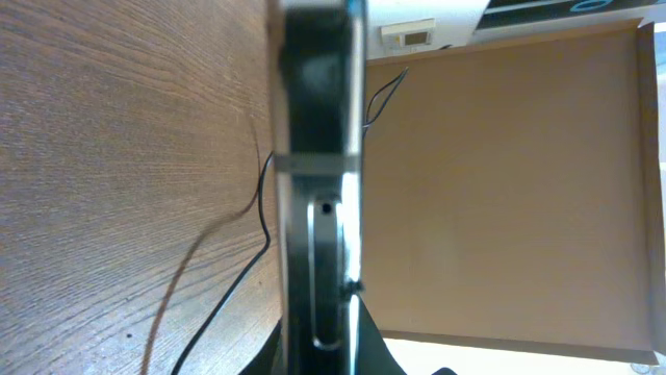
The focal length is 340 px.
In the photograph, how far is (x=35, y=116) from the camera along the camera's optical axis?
6.43 inches

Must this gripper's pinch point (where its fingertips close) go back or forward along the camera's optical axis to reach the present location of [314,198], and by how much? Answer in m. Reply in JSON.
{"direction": "back", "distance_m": 0.033}

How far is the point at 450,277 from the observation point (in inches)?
36.18

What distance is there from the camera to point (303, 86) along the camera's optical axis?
57 mm

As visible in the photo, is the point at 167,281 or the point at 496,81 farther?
the point at 496,81

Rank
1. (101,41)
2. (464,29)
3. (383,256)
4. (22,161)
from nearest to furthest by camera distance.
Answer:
(22,161) → (101,41) → (464,29) → (383,256)

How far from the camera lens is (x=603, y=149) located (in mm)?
802

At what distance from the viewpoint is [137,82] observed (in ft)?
0.751

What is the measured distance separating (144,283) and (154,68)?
0.153 meters

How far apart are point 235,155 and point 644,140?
939 mm

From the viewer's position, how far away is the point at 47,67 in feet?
0.559

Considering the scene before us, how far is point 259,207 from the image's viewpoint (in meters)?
0.408

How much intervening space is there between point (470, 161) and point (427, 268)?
12.22 inches

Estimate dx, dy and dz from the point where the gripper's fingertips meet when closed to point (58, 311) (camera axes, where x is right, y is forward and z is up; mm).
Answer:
(-138, 74, -29)

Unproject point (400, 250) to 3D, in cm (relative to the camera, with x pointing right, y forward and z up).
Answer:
(18.6, 94.8, -17.5)

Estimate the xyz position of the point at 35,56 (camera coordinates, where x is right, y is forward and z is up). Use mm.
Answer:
(-147, 165, 65)

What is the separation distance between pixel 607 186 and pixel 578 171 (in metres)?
0.074

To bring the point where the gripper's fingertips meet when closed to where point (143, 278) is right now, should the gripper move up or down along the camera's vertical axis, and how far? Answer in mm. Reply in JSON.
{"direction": "down", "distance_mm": 27}

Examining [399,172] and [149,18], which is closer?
[149,18]

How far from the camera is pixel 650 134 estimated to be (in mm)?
777

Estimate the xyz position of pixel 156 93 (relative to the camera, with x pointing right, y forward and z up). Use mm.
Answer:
(-130, 247, 70)

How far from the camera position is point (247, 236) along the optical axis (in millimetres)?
375

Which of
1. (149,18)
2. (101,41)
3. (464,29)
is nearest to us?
(101,41)

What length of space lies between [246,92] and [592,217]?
0.870m

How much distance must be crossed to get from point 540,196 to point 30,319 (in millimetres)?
954

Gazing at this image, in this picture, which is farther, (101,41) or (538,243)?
(538,243)

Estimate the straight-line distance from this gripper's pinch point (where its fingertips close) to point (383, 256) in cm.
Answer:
89.4
